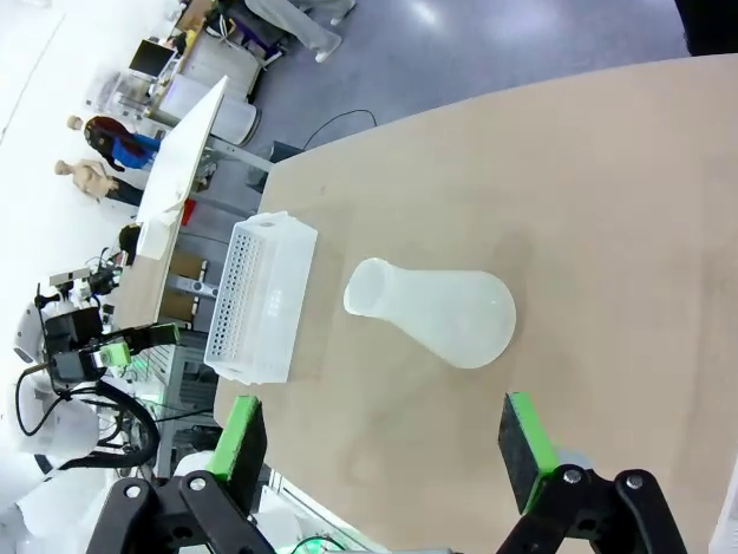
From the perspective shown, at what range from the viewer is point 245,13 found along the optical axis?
288.6 centimetres

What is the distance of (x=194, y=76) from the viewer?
3.112m

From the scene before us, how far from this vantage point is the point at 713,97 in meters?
0.295

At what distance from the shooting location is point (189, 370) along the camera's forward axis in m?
2.078

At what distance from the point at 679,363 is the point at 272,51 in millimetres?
4097

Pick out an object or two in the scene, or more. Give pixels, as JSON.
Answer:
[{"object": "white mesh basket", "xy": [261, 300]}]

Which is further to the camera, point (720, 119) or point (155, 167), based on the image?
point (155, 167)

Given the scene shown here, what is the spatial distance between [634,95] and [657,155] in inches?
3.16

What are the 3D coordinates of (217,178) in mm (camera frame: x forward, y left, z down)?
(3965, 1489, -969)

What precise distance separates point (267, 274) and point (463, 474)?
22.00 inches

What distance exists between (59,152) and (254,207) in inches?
85.30

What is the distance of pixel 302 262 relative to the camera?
0.708 metres

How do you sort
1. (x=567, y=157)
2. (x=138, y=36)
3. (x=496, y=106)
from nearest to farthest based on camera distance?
(x=567, y=157), (x=496, y=106), (x=138, y=36)

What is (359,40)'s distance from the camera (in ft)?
8.633

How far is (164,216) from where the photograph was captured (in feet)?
5.103

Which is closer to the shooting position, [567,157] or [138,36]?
[567,157]

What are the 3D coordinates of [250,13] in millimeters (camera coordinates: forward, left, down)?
(2929, 960, -2144)

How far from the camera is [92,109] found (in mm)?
3387
